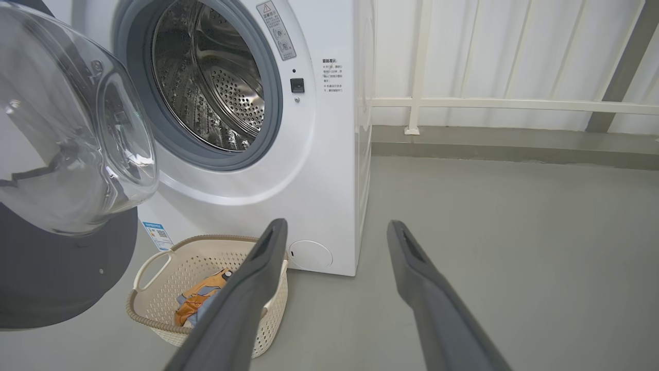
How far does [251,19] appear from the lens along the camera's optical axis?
360 mm

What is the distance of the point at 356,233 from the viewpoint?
523 mm

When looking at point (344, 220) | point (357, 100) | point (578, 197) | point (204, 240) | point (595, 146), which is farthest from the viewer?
point (595, 146)

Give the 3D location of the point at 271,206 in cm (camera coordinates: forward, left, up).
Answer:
(52.1, 11.6, -4.8)

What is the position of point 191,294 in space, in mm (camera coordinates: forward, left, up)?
(531, 290, -239)

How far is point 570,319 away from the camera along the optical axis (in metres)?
0.479

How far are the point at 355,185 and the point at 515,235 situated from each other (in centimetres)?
54.5

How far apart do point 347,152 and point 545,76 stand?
112.2cm

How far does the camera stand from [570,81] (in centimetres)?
100.3

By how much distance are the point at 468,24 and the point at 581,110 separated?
0.610m

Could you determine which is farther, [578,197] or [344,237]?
[578,197]

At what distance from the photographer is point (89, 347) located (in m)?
0.497

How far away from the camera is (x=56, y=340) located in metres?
0.508

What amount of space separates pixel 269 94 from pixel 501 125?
1.246 m

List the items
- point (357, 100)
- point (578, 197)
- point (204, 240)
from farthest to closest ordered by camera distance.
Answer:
1. point (578, 197)
2. point (204, 240)
3. point (357, 100)

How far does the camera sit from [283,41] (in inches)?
14.39

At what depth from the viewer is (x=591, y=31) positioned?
0.901 metres

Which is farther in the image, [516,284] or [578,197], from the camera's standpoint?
[578,197]

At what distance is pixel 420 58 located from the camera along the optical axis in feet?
3.369

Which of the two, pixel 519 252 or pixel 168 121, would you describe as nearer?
pixel 168 121

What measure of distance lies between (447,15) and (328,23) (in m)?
0.933

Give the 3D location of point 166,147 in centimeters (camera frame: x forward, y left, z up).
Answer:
(51.6, 33.2, 7.2)

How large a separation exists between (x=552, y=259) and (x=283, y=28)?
0.787 meters
